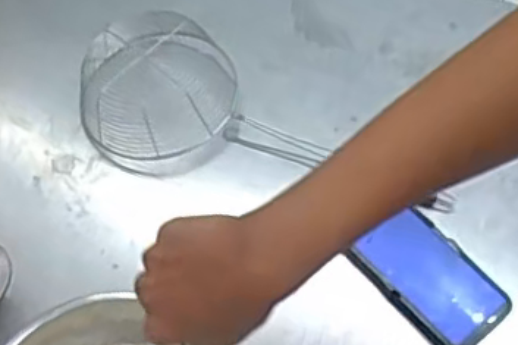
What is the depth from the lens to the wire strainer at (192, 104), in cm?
83.7
